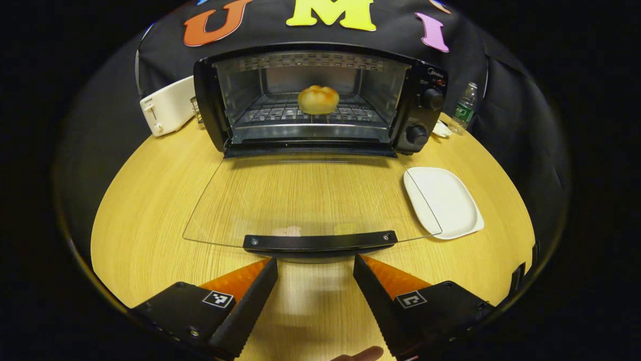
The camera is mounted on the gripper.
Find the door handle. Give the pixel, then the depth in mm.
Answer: (320, 240), 146 millimeters
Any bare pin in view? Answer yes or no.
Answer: no
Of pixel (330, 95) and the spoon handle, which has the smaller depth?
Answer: not found
